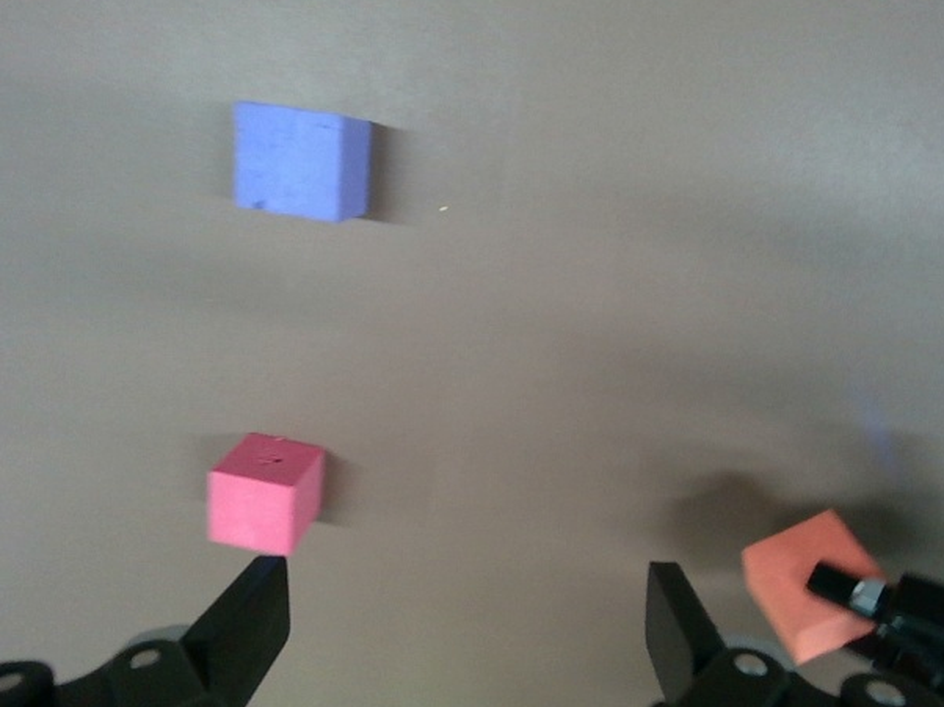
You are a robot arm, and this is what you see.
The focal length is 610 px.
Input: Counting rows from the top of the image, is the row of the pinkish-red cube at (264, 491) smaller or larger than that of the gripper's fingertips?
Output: Smaller.
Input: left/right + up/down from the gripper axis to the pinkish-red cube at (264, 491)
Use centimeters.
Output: Left: 15.8 centimeters, down: 4.7 centimeters.
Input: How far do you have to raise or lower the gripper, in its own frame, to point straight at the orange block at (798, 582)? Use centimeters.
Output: Down: 9.2 centimeters.
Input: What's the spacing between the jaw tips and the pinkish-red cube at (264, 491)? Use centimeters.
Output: 30.0 centimeters.
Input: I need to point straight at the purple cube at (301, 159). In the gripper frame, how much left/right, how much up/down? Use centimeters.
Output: Left: 10.6 centimeters, up: 16.3 centimeters.
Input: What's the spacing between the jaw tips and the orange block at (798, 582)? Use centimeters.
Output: 29.9 centimeters.
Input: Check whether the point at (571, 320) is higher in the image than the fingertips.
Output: Yes.
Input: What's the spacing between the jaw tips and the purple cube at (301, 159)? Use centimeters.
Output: 27.3 centimeters.
